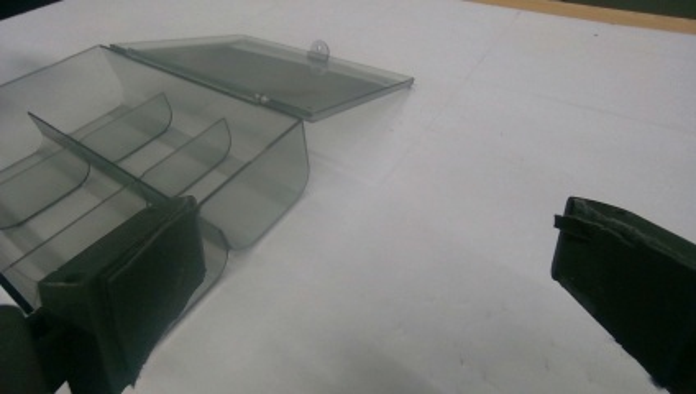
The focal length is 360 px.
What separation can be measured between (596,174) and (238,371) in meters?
0.21

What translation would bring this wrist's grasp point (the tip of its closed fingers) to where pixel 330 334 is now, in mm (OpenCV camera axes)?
(-16, 49, 32)

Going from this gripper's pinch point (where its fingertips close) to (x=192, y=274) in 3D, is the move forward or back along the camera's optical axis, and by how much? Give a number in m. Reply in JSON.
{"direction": "back", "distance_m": 0.036}

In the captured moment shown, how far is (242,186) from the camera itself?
0.15 m

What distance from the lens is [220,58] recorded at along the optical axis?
0.32 metres

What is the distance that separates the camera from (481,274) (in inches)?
6.27

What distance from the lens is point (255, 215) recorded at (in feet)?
0.56

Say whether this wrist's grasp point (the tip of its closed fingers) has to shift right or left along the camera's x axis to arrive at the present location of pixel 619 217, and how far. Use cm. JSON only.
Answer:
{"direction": "right", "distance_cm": 4.8}

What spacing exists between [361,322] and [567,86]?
235mm

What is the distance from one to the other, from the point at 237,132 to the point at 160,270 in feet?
0.49

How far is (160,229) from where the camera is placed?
0.224 ft

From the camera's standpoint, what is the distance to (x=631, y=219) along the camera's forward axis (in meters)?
0.07

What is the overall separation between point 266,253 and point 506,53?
0.26m

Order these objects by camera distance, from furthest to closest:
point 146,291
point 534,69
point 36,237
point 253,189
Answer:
point 534,69 > point 36,237 > point 253,189 > point 146,291

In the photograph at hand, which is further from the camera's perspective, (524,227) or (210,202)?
(524,227)

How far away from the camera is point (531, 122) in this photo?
0.23 m

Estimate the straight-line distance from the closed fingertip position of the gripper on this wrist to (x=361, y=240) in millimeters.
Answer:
64

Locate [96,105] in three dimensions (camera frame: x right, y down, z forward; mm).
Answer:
(-182, -66, 256)

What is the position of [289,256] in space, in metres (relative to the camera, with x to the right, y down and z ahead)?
(-0.027, 0.029, 0.170)

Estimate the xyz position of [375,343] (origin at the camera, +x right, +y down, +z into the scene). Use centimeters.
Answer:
(1.1, 5.8, 14.0)

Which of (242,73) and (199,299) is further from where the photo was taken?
(242,73)

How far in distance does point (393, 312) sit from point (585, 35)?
319mm

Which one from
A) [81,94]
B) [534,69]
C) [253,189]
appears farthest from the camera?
[534,69]

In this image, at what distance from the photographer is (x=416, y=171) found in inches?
8.12

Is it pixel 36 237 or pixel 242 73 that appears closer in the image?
pixel 36 237

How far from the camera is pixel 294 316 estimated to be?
0.15 m

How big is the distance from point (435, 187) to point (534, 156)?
0.219 feet
